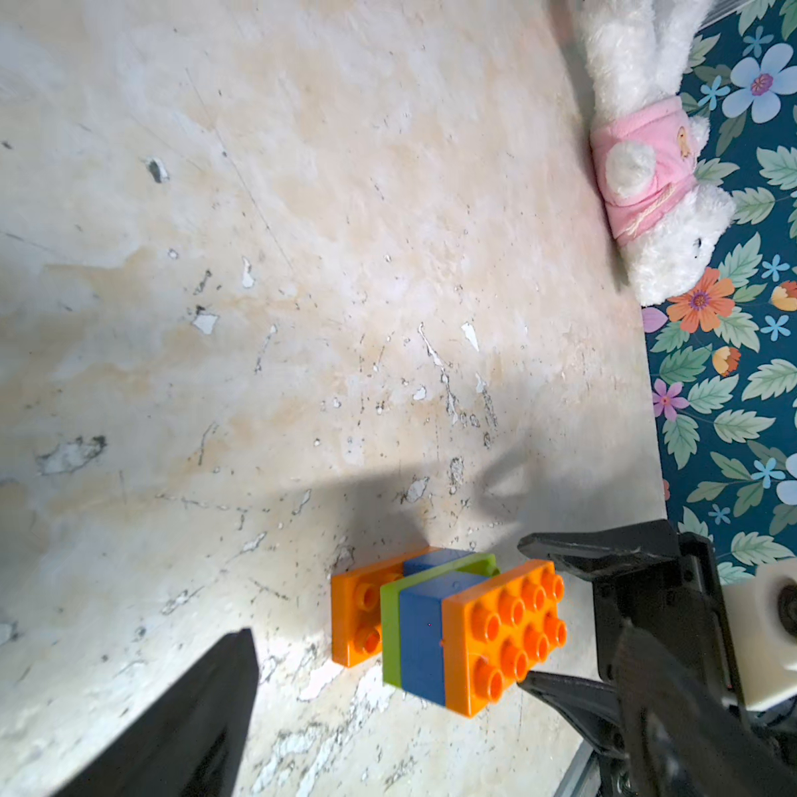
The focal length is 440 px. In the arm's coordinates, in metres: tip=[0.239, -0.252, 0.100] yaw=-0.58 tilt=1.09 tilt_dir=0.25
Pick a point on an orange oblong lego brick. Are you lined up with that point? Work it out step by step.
Orange oblong lego brick: at (502, 626)
Going straight down, the gripper lands at: (231, 607)
Gap right in the picture ≈ 0.060 m
Gap up in the picture ≈ -0.007 m
Picture right, in the arm's axes = (cos(yaw), sin(yaw)) = (cos(-0.58), sin(-0.58)) = (0.836, -0.548)
Picture up, in the arm's axes = (-sin(yaw), cos(yaw)) = (0.548, 0.836)
Move = gap right × picture right + gap up × picture up = 0.060 × (0.836, -0.548) + (-0.007) × (0.548, 0.836) = (0.046, -0.039) m
Goal = tip + move = (0.239, -0.252) + (0.046, -0.039) = (0.285, -0.291) m
Length of the move = √(0.046² + (-0.039)²) = 0.060 m
Lined up (within 0.02 m)? 0.060 ≥ 0.02, so no
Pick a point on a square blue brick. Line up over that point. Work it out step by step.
Square blue brick: at (422, 599)
Going straight down, the gripper lands at: (231, 607)
Gap right in the picture ≈ 0.042 m
Gap up in the picture ≈ 0.001 m
Picture right, in the arm's axes = (cos(yaw), sin(yaw)) = (cos(-0.58), sin(-0.58)) = (0.836, -0.548)
Picture up, in the arm's axes = (-sin(yaw), cos(yaw)) = (0.548, 0.836)
Move = gap right × picture right + gap up × picture up = 0.042 × (0.836, -0.548) + 0.001 × (0.548, 0.836) = (0.036, -0.022) m
Goal = tip + move = (0.239, -0.252) + (0.036, -0.022) = (0.275, -0.274) m
Length of the move = √(0.036² + (-0.022)²) = 0.042 m
Already lined up (within 0.02 m)? 0.042 ≥ 0.02, so no
